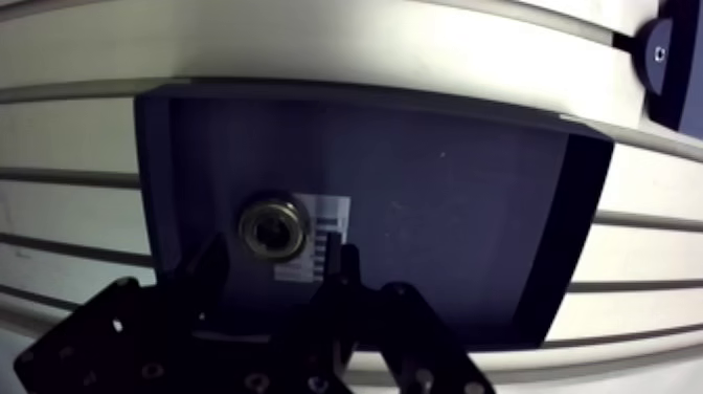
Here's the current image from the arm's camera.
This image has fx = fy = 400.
Prompt: Give the depth of point x=614, y=212 relative to the camera. Roughly is fine.
Response: 8 inches

Prompt: Point x=319, y=62 — depth? Roughly is fine.
Response: 7 inches

Prompt: From this vantage point, how far off is point x=80, y=223? Roughly is fine.
Response: 8 inches

Prompt: What's the camera's distance to point x=249, y=177? Roughly is fine.
Response: 7 inches

Prompt: What's the distance between point x=614, y=212 and point x=249, y=177? Roughly is fine.
Response: 8 inches

Prompt: In this picture, how far from the camera is point x=271, y=56? Roughly is fine.
Response: 7 inches

